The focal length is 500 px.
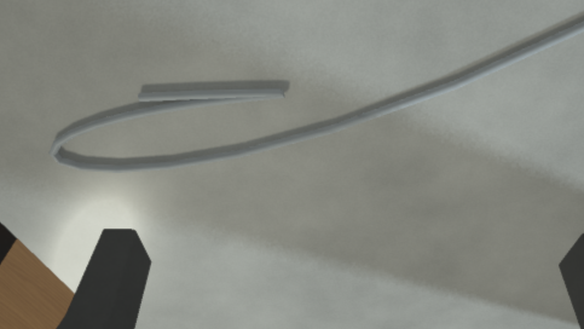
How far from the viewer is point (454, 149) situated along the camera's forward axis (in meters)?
0.214

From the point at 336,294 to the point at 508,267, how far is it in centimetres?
9.3

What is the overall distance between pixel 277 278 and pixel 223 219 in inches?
2.01

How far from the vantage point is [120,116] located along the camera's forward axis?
0.681 feet

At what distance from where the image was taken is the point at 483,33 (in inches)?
7.10

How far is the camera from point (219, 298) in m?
0.286

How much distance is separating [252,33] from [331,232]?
11.0cm

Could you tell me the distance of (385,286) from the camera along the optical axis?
0.898 ft

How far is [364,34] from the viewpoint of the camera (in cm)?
18.3

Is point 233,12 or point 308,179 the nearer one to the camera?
point 233,12

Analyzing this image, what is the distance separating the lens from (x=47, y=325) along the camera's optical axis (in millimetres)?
1442

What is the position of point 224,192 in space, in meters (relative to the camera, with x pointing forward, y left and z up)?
(0.236, 0.031, -0.013)

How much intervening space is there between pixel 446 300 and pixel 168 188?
0.165 meters

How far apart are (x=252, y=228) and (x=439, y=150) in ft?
0.321

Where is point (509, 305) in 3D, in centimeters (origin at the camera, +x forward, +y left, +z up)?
(28.1, -12.4, -8.0)

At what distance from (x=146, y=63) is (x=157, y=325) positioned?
6.90 inches

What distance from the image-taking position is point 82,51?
0.193 meters

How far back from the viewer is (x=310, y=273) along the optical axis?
0.270 metres

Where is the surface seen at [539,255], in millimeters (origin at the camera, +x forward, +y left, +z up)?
(254, -128, -47)
